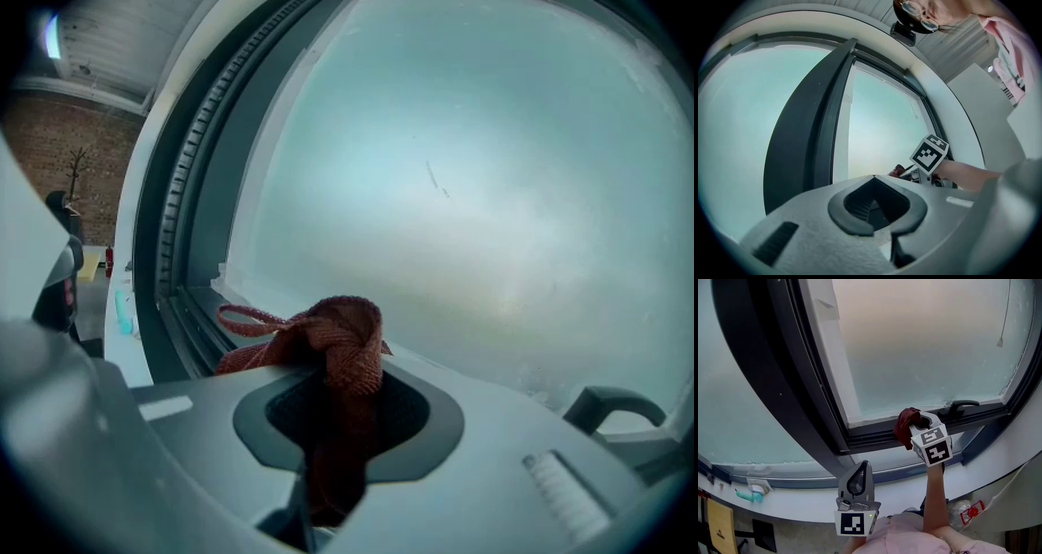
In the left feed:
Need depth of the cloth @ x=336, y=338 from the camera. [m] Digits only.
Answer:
0.087
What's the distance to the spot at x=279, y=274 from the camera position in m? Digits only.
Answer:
0.167
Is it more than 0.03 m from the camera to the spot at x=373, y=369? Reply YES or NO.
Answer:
YES
